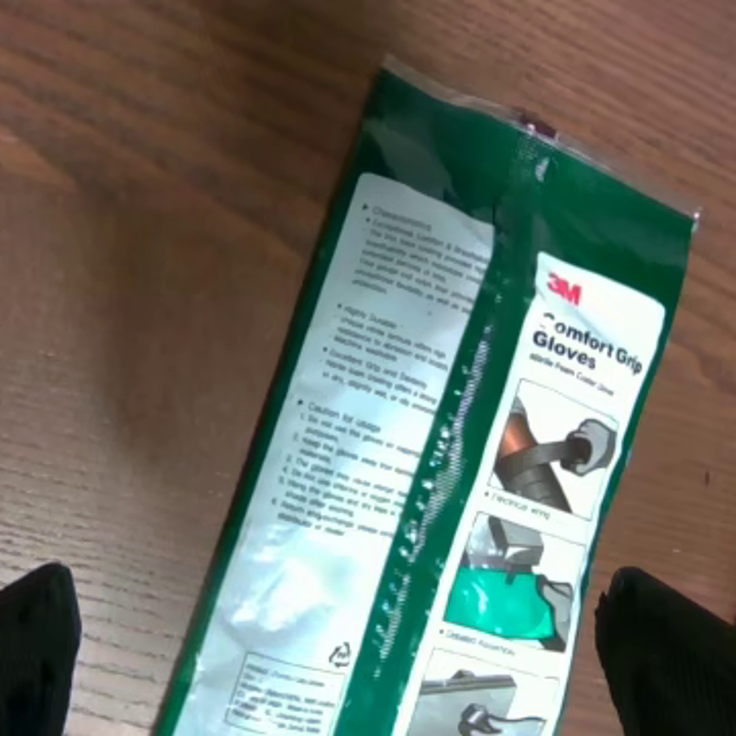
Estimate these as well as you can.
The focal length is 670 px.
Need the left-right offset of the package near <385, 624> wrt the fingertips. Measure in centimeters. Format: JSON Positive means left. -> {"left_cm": -1.7}
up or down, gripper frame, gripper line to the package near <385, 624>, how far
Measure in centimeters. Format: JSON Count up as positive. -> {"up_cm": -9.7}
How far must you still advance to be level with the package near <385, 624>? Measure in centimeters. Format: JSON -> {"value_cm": 8.6}
